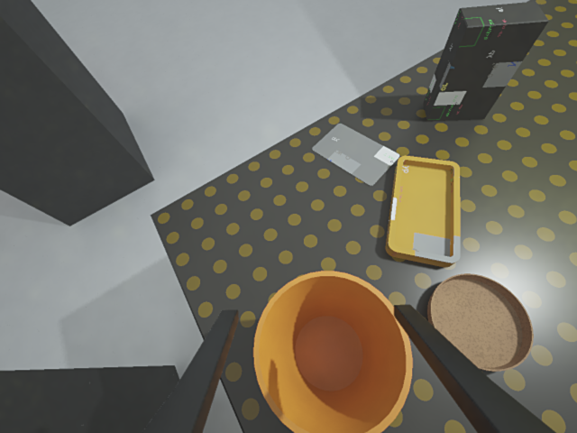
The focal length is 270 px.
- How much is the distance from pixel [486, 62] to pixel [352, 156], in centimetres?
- 14.8 cm
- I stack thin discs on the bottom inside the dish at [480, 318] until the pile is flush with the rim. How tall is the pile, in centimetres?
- 0.9 cm
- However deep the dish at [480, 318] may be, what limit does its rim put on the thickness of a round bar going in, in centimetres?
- 6.9 cm
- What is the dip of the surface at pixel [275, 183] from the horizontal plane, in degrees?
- 0 degrees
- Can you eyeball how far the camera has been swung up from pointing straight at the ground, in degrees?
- 29 degrees
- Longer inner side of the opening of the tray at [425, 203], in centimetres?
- 10.0 cm
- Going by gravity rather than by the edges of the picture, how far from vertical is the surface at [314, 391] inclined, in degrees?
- 10 degrees
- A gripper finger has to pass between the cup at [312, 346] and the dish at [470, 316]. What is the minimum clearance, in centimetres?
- 5.2 cm
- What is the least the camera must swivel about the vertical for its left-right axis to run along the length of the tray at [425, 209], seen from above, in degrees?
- 74 degrees
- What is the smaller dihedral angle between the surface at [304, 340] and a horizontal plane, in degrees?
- 0 degrees
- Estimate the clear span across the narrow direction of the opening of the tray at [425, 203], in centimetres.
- 4.9 cm
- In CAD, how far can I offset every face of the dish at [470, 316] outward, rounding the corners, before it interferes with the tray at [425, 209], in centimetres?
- 1.0 cm
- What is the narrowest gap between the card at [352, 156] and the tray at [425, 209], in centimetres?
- 0.5 cm
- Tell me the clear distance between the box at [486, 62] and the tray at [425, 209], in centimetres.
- 6.8 cm
